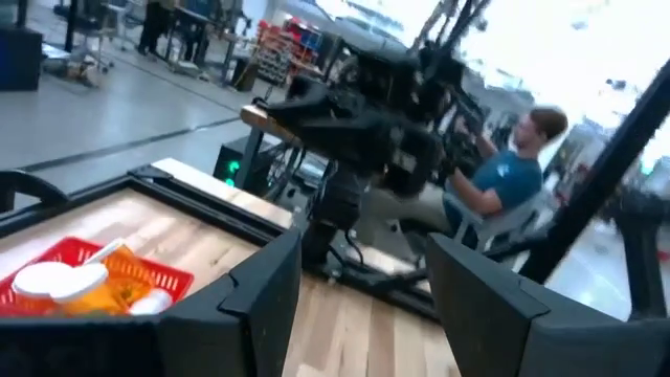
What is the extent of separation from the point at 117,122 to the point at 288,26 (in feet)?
8.686

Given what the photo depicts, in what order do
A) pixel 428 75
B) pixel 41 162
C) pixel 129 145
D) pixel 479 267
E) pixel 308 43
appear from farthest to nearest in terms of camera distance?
pixel 308 43 > pixel 129 145 > pixel 41 162 > pixel 428 75 > pixel 479 267

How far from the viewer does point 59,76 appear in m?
3.416

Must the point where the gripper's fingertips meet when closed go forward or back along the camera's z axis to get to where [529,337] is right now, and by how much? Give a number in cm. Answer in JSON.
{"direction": "back", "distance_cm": 4.9}

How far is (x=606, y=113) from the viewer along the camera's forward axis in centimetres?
374.8

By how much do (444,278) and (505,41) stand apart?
4576 mm

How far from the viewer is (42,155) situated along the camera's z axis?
6.965 ft

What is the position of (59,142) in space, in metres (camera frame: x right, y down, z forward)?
(-1.945, -0.339, 2.346)

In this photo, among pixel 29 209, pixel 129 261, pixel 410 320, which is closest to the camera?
pixel 129 261

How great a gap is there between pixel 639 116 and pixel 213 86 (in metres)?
5.337

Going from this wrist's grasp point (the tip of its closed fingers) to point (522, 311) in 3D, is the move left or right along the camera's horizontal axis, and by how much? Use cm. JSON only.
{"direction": "right", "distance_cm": 2.4}

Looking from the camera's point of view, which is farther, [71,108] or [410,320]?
[71,108]

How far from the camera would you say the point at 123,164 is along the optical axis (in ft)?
7.950

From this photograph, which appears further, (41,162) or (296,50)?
(296,50)

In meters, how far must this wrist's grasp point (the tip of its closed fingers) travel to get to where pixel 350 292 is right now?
0.530

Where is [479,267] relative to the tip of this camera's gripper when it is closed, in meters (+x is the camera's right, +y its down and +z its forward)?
(0.024, -0.001, -0.029)

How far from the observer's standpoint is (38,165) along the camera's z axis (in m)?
2.016

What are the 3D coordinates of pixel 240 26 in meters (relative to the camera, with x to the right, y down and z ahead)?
(-1.386, -2.356, 4.822)

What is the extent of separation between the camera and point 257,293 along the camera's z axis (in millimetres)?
67

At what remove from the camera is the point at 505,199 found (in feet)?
6.230

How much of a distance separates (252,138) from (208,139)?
2136 millimetres

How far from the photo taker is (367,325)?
0.552 m

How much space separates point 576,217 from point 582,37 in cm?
420.3

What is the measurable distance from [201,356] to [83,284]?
33.6 centimetres

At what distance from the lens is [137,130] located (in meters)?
3.048

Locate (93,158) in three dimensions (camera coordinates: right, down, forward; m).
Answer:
(-1.705, -0.230, 2.352)

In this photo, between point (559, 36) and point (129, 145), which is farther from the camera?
point (559, 36)
